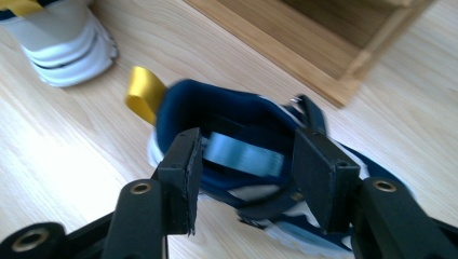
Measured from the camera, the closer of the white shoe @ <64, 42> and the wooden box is the white shoe.
